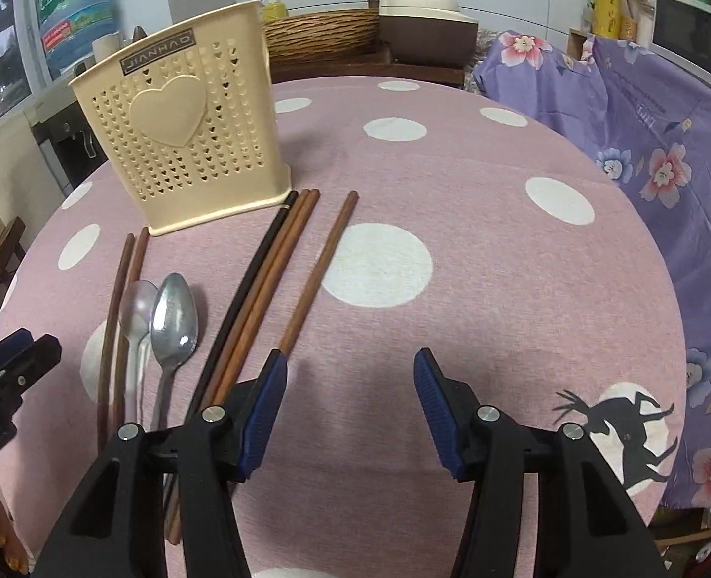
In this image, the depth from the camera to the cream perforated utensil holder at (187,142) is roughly 165 millimetres.
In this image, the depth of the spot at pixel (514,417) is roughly 119 millimetres.
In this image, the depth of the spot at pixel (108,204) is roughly 269 millimetres.
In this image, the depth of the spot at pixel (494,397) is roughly 127 millimetres.
